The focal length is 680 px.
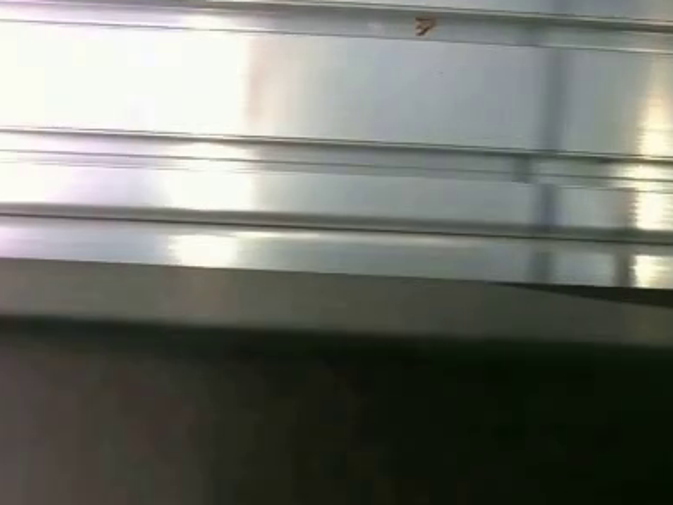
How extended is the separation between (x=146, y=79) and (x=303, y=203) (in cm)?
6.1

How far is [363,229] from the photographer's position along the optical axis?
21.7cm

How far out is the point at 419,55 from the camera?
211 millimetres

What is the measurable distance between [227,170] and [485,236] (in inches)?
3.30

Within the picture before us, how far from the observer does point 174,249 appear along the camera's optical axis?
0.722 ft

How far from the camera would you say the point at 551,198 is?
21.1 cm

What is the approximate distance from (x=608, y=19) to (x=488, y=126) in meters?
0.05

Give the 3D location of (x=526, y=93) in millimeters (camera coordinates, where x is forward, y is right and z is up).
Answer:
(209, 60, 50)

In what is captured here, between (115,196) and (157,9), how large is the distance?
59 millimetres

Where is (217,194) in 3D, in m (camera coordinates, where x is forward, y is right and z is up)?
(0.219, -0.037, 0.018)

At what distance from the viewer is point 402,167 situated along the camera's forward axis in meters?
0.21

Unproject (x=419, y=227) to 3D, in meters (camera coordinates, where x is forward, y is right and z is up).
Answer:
(0.215, 0.027, 0.008)

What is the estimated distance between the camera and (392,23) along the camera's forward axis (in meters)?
0.21

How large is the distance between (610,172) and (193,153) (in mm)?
132

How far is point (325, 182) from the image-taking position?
8.52 inches

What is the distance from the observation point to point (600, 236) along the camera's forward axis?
8.26 inches

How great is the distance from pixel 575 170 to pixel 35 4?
0.17 meters

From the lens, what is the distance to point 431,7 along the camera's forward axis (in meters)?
0.21
